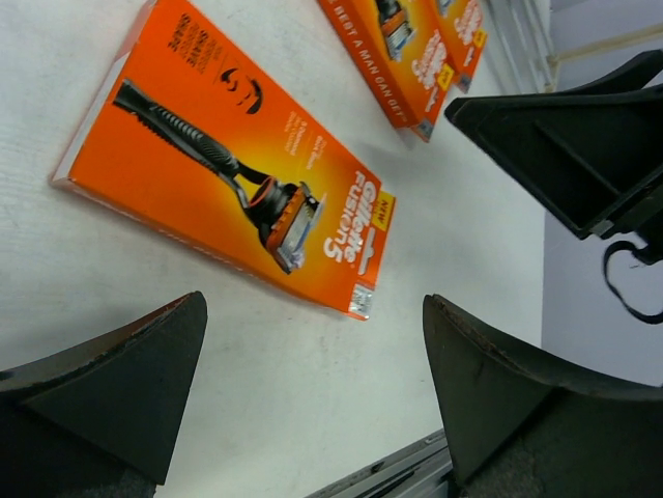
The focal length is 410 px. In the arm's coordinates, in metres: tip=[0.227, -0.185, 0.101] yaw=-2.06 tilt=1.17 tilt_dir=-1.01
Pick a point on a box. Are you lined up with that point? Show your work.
Box: at (190, 142)
Going straight down, the gripper lands at: (187, 291)
Error right in the picture ≈ -0.016 m
Error up in the picture ≈ 0.068 m
Picture right, in the arm's axes = (cos(yaw), sin(yaw)) = (cos(-2.06), sin(-2.06)) = (-0.470, -0.883)
Picture up, in the arm's axes = (-sin(yaw), cos(yaw)) = (0.883, -0.470)
Move = error right × picture right + error up × picture up = -0.016 × (-0.470, -0.883) + 0.068 × (0.883, -0.470) = (0.068, -0.018) m
Target = tip + move = (0.227, -0.185) + (0.068, -0.018) = (0.295, -0.203) m
Distance to move = √(0.068² + (-0.018)²) = 0.070 m
Lined up (within 0.02 m)? 0.070 ≥ 0.02, so no
